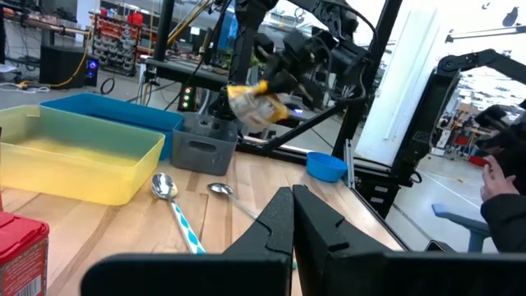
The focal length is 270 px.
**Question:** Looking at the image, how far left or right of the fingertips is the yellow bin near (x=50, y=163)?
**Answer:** left 29.9 centimetres

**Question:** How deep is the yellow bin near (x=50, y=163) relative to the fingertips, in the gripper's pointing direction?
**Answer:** 22.8 centimetres

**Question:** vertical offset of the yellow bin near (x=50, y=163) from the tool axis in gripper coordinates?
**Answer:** down 8.1 centimetres

